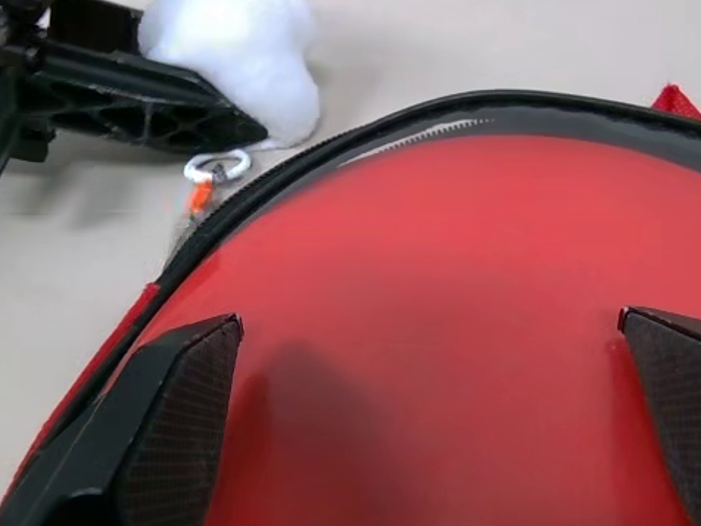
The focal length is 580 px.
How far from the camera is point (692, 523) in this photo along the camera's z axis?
0.253 feet

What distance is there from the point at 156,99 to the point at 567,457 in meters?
0.155

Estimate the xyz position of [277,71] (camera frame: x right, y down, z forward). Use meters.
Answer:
(-0.024, -0.063, 0.195)

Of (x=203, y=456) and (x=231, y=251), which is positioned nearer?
(x=203, y=456)

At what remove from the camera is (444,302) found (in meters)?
0.110

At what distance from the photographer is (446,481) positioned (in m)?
0.091

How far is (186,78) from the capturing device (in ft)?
0.603

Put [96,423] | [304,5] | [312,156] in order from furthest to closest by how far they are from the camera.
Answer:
[304,5] → [312,156] → [96,423]

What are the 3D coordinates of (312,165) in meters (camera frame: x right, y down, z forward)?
(-0.009, -0.025, 0.149)

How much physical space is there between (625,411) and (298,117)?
0.145 m

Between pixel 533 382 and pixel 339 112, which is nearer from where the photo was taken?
pixel 533 382

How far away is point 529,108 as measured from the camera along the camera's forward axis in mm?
159

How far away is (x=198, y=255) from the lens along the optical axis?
13.4cm

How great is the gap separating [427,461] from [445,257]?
42 mm

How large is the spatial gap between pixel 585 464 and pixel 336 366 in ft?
0.147

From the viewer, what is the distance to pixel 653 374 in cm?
9.1

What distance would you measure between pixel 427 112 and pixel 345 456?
3.98 inches

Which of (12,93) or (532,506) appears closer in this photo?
(532,506)

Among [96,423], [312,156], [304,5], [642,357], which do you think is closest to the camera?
[96,423]

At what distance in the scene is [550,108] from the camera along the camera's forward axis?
0.158m

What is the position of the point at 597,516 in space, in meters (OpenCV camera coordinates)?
(0.038, 0.039, 0.085)

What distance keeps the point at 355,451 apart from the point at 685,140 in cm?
11.5

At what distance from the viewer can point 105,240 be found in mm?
192
